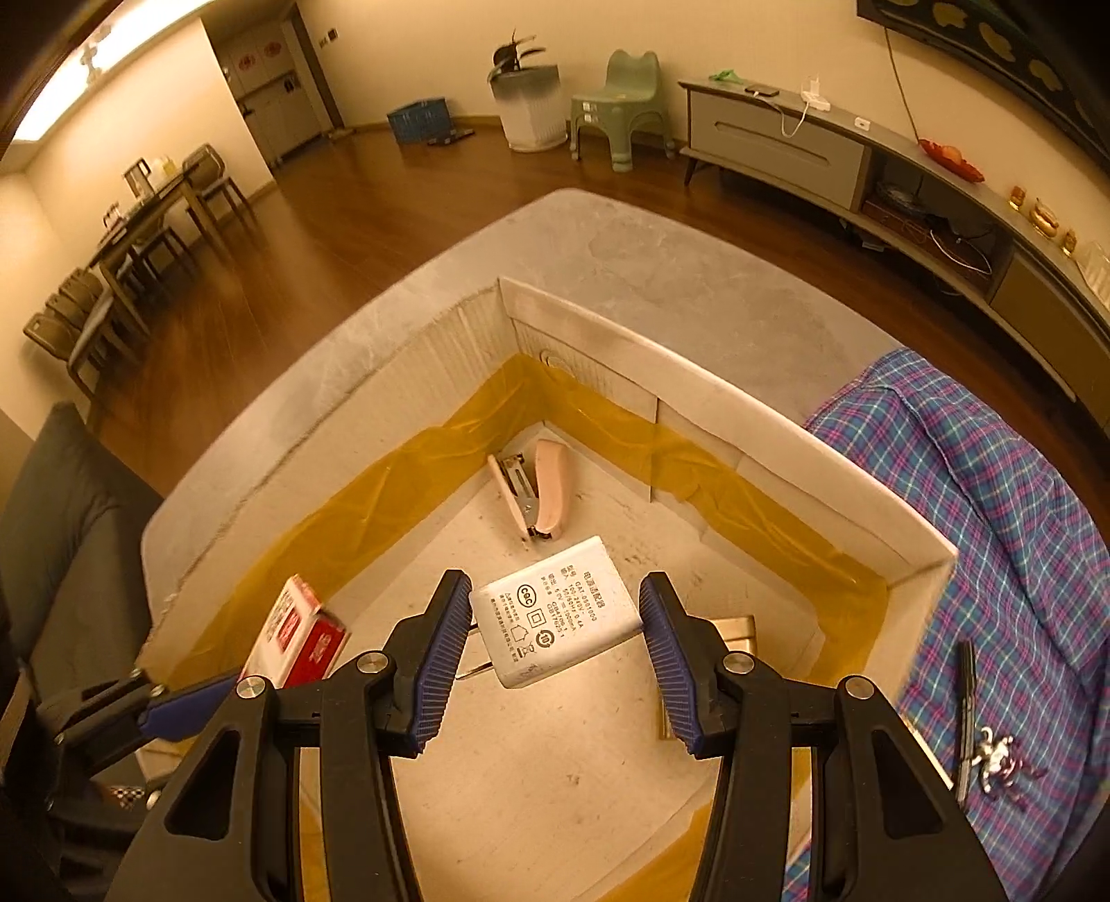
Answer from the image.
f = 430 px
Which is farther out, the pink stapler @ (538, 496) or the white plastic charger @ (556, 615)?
pink stapler
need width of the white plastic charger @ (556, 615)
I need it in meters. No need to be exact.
0.04
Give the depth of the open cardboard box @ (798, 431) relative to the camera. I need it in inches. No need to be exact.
5
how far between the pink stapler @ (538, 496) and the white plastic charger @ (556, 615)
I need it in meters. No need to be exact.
0.14
